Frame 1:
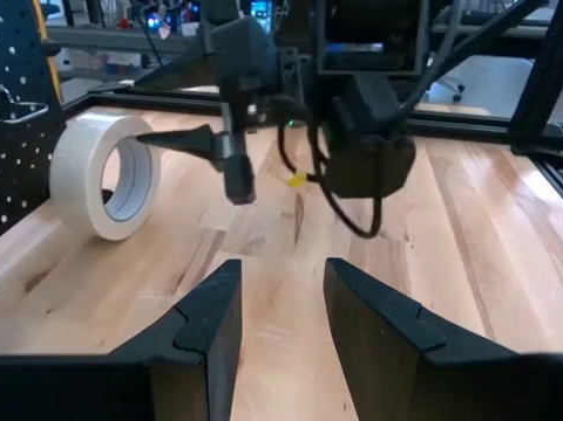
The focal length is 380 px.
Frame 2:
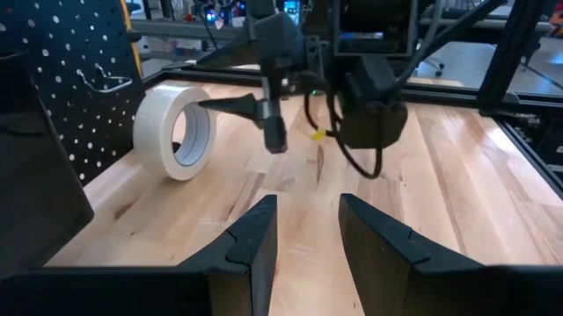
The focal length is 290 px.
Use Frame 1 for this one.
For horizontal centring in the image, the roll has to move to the right.
